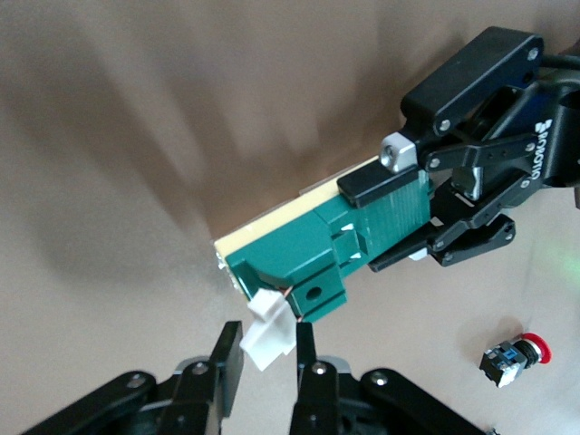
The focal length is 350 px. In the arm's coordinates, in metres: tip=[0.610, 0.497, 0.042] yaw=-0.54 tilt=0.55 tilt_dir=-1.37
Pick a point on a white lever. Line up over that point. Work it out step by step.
White lever: at (270, 334)
Where the gripper would land: (269, 346)
Offset right in the picture ≈ -0.002 m
Offset up in the picture ≈ 0.016 m
Picture right, in the arm's axes = (cos(yaw), sin(yaw)) = (cos(-0.54), sin(-0.54)) = (0.858, -0.514)
Picture up, in the arm's axes = (-sin(yaw), cos(yaw)) = (0.514, 0.858)
Move = offset right × picture right + offset up × picture up = -0.002 × (0.858, -0.514) + 0.016 × (0.514, 0.858) = (0.007, 0.015) m
Goal = tip + move = (0.610, 0.497) + (0.007, 0.015) = (0.617, 0.512) m
Length of the move = √(0.007² + 0.015²) = 0.017 m
Lined up to begin with (within 0.02 m)? 0.017 < 0.02, so yes
